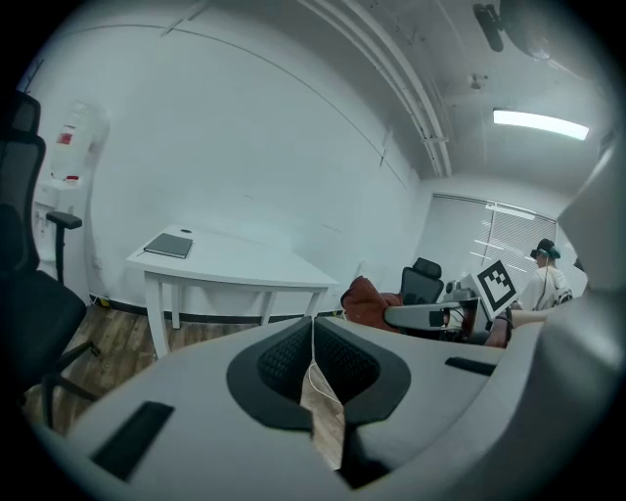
Operator: Locate the table with one point.
Robot: (235,270)
